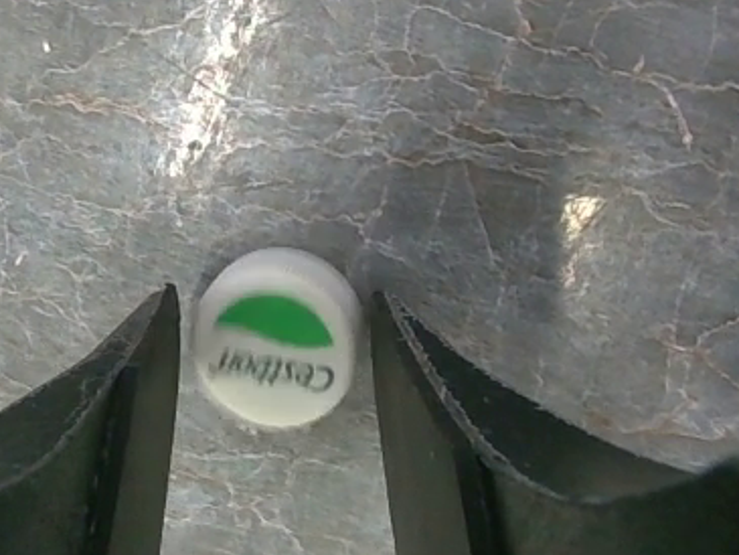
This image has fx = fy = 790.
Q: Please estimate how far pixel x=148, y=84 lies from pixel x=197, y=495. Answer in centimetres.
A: 8.7 centimetres.
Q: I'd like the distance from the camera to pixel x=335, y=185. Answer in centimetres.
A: 14.9 centimetres.
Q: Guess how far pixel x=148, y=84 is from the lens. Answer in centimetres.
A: 14.8 centimetres.
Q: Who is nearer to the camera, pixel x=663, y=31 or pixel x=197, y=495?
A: Pixel x=663, y=31.
